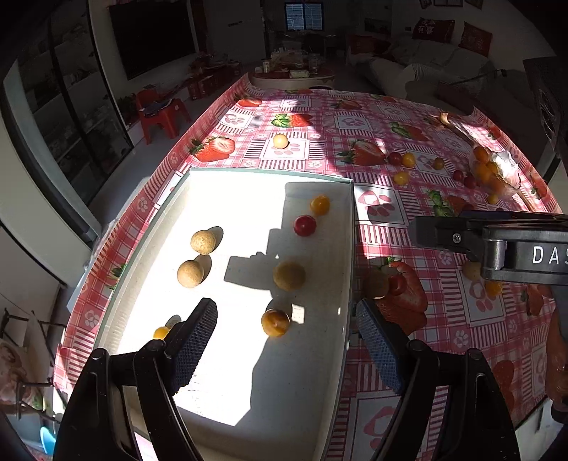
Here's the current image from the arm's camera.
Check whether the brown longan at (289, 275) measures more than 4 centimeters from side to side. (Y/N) N
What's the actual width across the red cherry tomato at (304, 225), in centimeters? 2.3 centimeters or so.
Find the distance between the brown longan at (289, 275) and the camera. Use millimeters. I'd say 174 millimeters.
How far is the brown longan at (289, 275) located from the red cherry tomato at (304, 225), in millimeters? They're about 58 millimeters apart.
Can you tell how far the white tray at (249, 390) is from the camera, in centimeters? Looks like 14.0 centimeters.
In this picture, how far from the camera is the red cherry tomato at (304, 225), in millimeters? About 211 millimeters.
